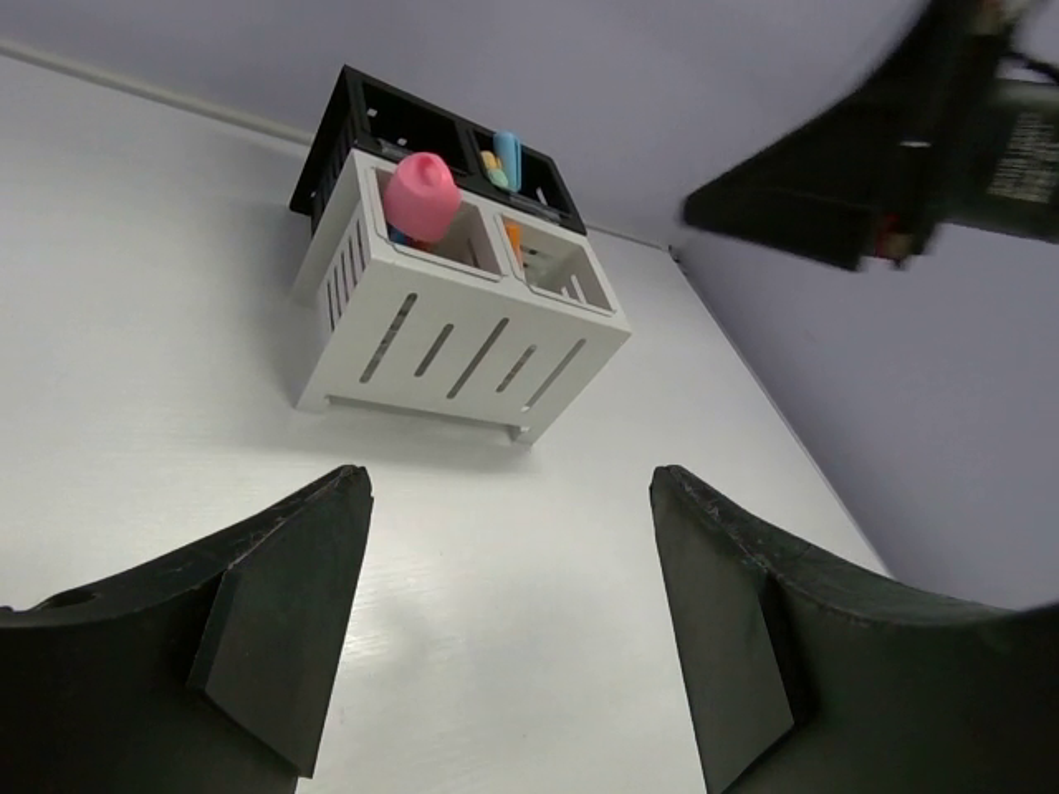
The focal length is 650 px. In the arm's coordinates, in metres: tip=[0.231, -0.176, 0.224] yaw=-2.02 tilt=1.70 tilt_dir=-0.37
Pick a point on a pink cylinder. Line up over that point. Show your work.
Pink cylinder: pixel (421, 199)
Going straight down, the gripper lands at: (258, 767)
Offset right in the picture ≈ -0.025 m (measured in the arm's xy plane; from this camera angle, the point appears right of the landing spot)
Offset up in the picture ≈ 0.251 m
Picture right, in the arm's axes = (cos(yaw), sin(yaw)) = (cos(-2.02), sin(-2.02)) = (-0.434, -0.901)
Picture up, in the arm's axes = (-sin(yaw), cos(yaw)) = (0.901, -0.434)
Move = offset right × picture right + offset up × picture up = -0.025 × (-0.434, -0.901) + 0.251 × (0.901, -0.434) = (0.237, -0.086) m
Goal = tip + move = (0.231, -0.176) + (0.237, -0.086) = (0.468, -0.262) m
Distance to move = √(0.237² + (-0.086)²) = 0.252 m
Lined up before moving (within 0.02 m)? 0.252 ≥ 0.02, so no
